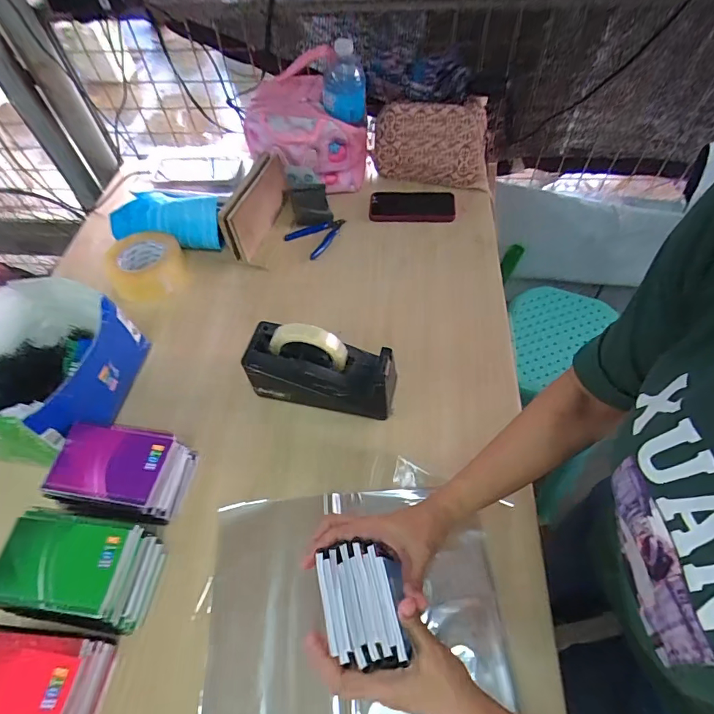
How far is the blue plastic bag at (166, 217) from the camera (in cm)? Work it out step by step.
Edges: (109, 216), (218, 225)
Real size ≈ 21.4 cm
Size in the image = sqrt((218 - 109)^2 + (225 - 216)^2) = 109 px
Focal length ≈ 440 px
Distance from the camera = focal length * real size / size in the image = 440 * 21.4 / 109 = 86.4 cm
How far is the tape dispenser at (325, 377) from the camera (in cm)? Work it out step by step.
Edges: (243, 353), (396, 384)
Real size ≈ 22.2 cm
Size in the image = sqrt((396 - 243)^2 + (384 - 353)^2) = 156 px
Distance from the camera = focal length * real size / size in the image = 440 * 22.2 / 156 = 62.6 cm
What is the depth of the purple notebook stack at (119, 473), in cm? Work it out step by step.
Edges: (51, 465), (188, 485)
Real size ≈ 17.7 cm
Size in the image = sqrt((188 - 51)^2 + (485 - 465)^2) = 138 px
Distance from the camera = focal length * real size / size in the image = 440 * 17.7 / 138 = 56.4 cm
